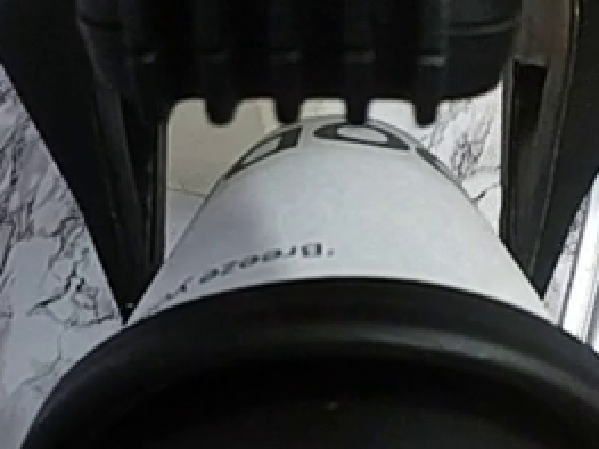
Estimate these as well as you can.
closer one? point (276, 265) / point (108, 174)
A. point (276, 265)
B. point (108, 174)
A. point (276, 265)
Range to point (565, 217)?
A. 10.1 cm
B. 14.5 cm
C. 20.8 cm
B. 14.5 cm
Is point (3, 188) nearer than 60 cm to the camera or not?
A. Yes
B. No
A. Yes
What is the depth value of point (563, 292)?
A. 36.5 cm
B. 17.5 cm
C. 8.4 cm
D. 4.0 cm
A. 36.5 cm
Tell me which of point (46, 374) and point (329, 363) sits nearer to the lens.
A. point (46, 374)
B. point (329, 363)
B. point (329, 363)
